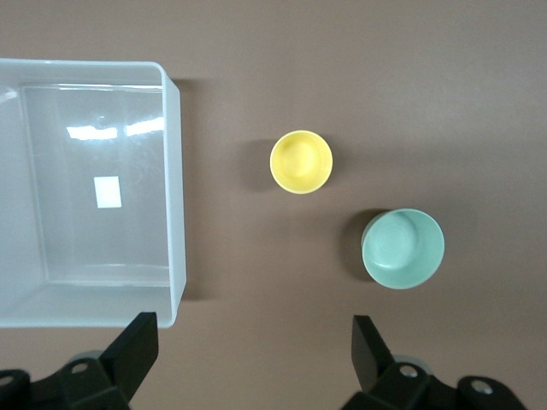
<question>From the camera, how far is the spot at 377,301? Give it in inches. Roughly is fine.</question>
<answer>about 21 in</answer>
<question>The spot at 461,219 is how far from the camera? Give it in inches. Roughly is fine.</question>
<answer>about 20 in</answer>
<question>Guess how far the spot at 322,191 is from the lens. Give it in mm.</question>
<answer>about 499 mm</answer>
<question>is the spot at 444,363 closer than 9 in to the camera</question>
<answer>no</answer>
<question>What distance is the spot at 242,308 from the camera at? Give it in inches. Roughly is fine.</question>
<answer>about 21 in</answer>
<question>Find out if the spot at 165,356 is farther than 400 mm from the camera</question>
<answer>yes</answer>
